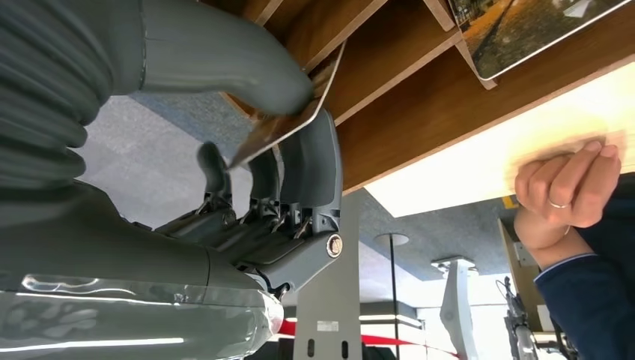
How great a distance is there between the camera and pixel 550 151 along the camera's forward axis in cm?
34.1

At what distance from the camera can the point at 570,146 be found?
333 millimetres

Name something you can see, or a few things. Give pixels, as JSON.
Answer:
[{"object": "card", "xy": [287, 119]}]
